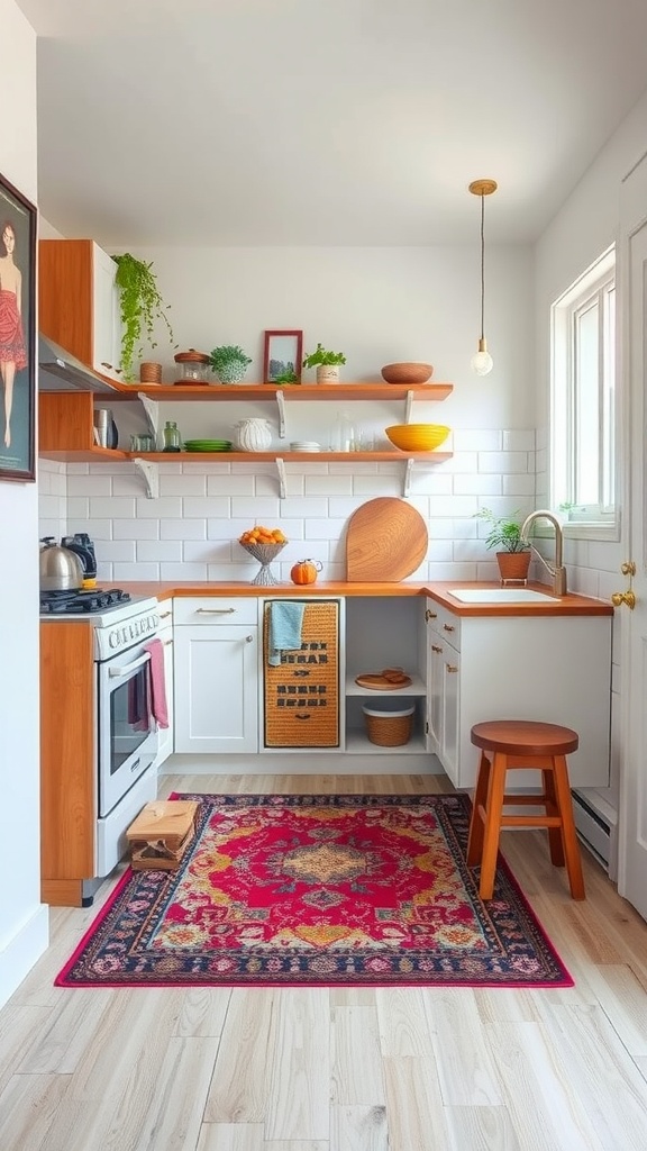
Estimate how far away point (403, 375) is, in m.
3.742
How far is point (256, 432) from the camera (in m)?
3.807
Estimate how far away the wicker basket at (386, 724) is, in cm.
369.1
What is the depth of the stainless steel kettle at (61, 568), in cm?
277.0
